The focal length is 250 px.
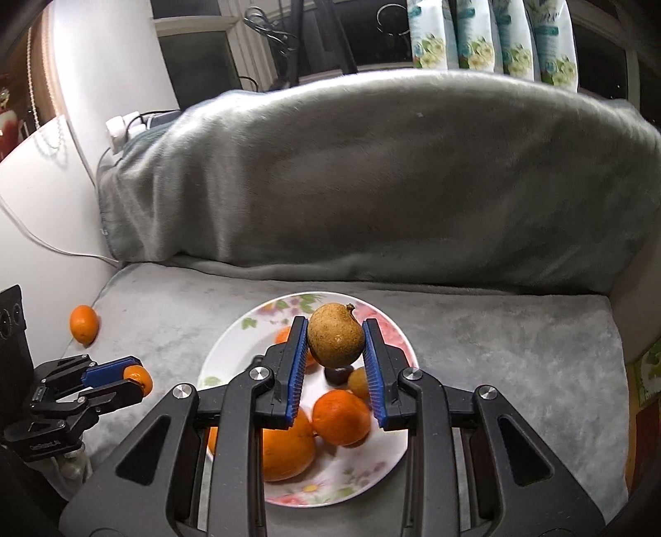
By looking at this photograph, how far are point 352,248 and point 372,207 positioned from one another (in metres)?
0.058

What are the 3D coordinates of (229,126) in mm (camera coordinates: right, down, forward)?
(-89, -117, 186)

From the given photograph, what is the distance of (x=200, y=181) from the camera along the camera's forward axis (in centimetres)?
24.5

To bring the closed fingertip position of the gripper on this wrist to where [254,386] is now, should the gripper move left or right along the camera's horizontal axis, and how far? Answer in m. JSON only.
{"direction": "left", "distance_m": 0.026}

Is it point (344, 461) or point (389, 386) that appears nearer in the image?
point (389, 386)

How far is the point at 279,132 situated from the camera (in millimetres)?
178

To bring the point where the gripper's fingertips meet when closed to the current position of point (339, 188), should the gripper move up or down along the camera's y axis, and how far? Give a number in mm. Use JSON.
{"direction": "up", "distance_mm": 94}

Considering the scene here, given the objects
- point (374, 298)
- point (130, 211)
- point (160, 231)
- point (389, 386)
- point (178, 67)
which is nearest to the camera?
point (389, 386)

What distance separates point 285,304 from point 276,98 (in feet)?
0.591

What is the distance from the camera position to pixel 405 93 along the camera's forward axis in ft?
0.449

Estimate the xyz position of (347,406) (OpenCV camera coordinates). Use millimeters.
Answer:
(10, 91, 141)

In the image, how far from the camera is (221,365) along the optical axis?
0.198 meters

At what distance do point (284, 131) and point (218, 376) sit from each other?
21.1 cm

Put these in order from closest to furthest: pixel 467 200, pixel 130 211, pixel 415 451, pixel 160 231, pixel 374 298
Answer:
pixel 415 451
pixel 467 200
pixel 374 298
pixel 160 231
pixel 130 211

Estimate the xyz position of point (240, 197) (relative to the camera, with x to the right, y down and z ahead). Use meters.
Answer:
(-0.087, -0.061, 0.227)

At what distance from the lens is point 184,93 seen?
1.895 feet

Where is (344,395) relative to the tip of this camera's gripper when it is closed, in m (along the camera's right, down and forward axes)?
(0.007, 0.051, 0.020)

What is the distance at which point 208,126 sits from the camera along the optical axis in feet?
0.644

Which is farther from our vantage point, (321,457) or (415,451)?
(321,457)

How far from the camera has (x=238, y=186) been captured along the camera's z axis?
218 mm

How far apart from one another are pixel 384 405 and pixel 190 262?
375 mm

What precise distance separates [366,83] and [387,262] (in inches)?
6.46

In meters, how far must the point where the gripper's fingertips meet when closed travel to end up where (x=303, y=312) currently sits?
0.099

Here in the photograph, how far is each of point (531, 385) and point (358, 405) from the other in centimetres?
14.3

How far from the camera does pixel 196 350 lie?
0.240 meters

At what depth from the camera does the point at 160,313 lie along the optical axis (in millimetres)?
294

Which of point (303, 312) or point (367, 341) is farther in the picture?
point (303, 312)
